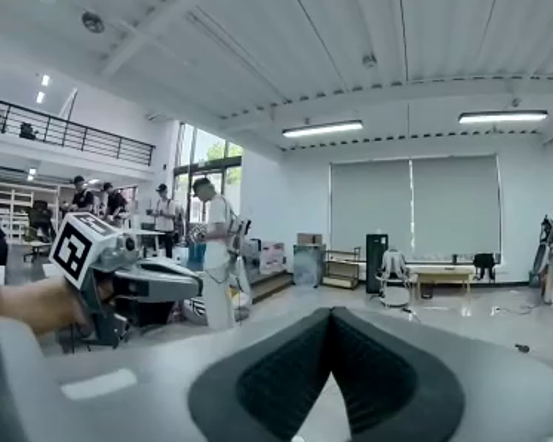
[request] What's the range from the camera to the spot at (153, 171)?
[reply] 859.1 centimetres
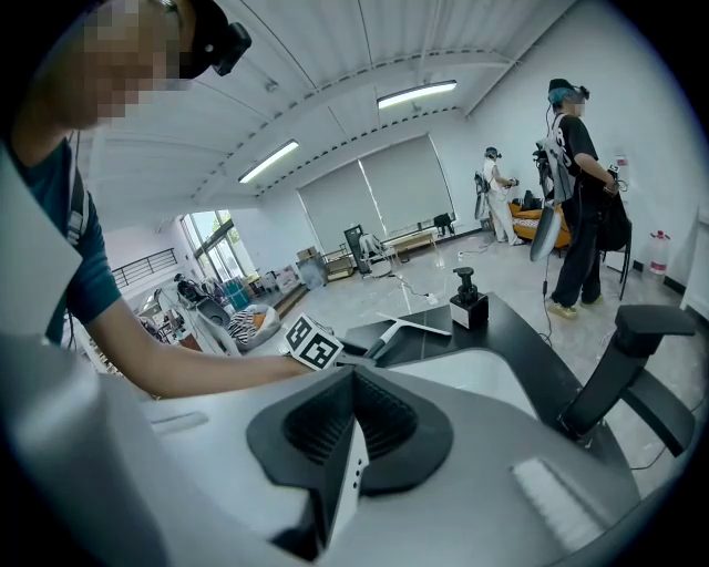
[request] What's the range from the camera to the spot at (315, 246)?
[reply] 469.5 centimetres
